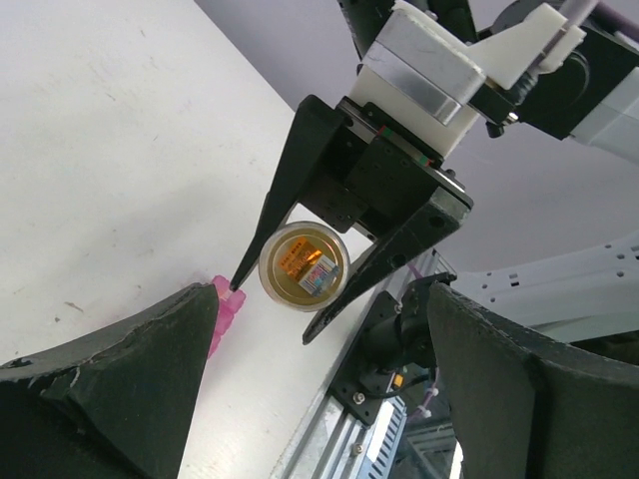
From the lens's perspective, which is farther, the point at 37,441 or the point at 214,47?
the point at 214,47

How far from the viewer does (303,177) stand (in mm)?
210

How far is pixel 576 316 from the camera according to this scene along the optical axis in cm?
36.5

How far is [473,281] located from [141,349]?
388 mm

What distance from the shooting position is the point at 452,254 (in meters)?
0.761

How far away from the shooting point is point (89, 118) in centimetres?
42.7

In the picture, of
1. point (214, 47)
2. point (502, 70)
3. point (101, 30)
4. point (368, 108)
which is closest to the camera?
point (502, 70)

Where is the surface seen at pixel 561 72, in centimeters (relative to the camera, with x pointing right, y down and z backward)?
(12.9, -9.2, -20.7)

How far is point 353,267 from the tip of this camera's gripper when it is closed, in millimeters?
92

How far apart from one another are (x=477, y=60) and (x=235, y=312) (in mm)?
321

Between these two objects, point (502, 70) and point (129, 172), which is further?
point (129, 172)

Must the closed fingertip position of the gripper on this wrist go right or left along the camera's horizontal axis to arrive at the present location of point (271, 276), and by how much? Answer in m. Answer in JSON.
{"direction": "left", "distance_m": 0.023}

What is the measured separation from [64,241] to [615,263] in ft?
1.625

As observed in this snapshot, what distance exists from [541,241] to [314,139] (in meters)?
0.618

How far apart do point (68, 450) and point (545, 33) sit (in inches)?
7.15

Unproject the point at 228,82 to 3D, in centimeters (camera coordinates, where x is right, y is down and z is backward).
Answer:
(-14.4, -25.4, -61.3)

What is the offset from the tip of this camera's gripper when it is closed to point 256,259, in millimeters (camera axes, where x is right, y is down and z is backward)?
(-37, -8, -80)

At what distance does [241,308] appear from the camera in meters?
0.430

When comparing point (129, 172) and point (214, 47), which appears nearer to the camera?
point (129, 172)

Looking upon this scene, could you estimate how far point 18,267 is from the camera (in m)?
0.318

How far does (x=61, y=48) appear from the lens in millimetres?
449

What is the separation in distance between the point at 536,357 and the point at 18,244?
38.8cm

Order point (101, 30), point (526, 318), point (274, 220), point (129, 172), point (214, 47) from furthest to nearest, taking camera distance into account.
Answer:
point (214, 47) → point (101, 30) → point (129, 172) → point (526, 318) → point (274, 220)

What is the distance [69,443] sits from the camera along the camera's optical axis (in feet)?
0.217

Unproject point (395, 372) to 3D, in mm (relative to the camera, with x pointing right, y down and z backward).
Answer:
(99, 168, -509)

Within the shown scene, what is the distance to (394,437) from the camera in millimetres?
479

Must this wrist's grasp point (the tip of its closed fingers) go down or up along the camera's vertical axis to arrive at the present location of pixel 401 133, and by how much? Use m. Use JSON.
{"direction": "up", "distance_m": 0.074}
